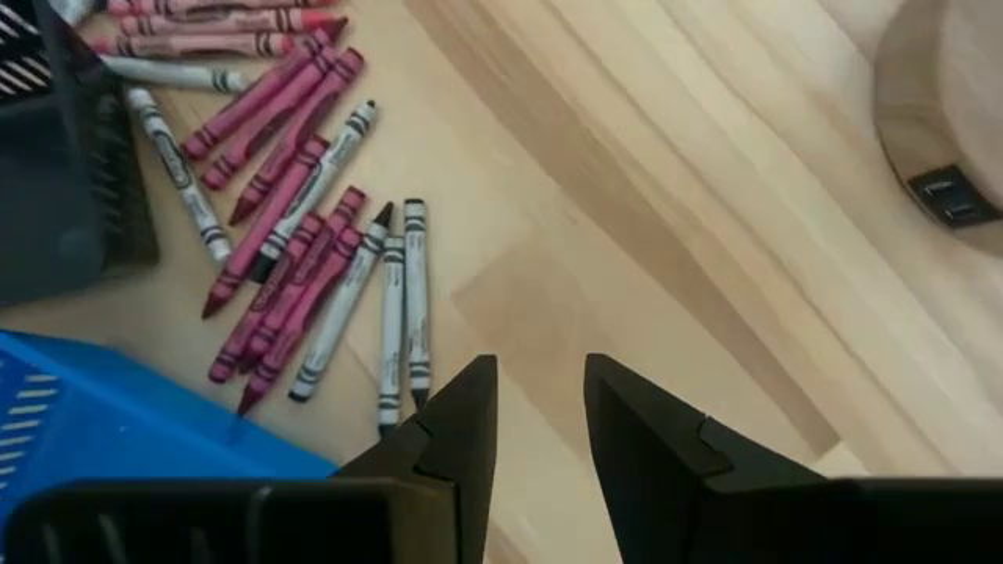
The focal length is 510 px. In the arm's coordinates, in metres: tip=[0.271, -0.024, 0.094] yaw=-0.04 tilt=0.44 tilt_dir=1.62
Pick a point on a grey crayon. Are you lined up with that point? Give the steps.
Grey crayon: pixel (395, 242)
Spot straight below the gripper: (535, 350)
Gap right in the image: about -0.059 m
Gap up in the image: about 0.045 m
Image right, in the arm's axes = (cos(yaw), sin(yaw)) = (cos(-0.04), sin(-0.04)) = (0.999, -0.040)
Image up, in the arm's axes = (-sin(yaw), cos(yaw)) = (0.040, 0.999)
Move = gap right * image right + gap up * image up = -0.059 * (0.999, -0.040) + 0.045 * (0.040, 0.999) = (-0.057, 0.047) m
Goal = tip + move = (0.271, -0.024) + (-0.057, 0.047) = (0.214, 0.023) m
Distance to move = sqrt((-0.057)^2 + 0.047^2) = 0.074 m
Lined up (within 0.02 m)? 0.074 >= 0.02, so no
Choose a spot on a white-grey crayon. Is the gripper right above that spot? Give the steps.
White-grey crayon: pixel (137, 69)
Spot straight below the gripper: (535, 350)
Gap right in the image: about -0.173 m
Gap up in the image: about 0.120 m
Image right, in the arm's axes = (cos(yaw), sin(yaw)) = (cos(-0.04), sin(-0.04)) = (0.999, -0.040)
Image up, in the arm's axes = (-sin(yaw), cos(yaw)) = (0.040, 0.999)
Move = gap right * image right + gap up * image up = -0.173 * (0.999, -0.040) + 0.120 * (0.040, 0.999) = (-0.168, 0.127) m
Goal = tip + move = (0.271, -0.024) + (-0.168, 0.127) = (0.103, 0.103) m
Distance to move = sqrt((-0.168)^2 + 0.127^2) = 0.211 m
Lined up (within 0.02 m)? 0.211 >= 0.02, so no
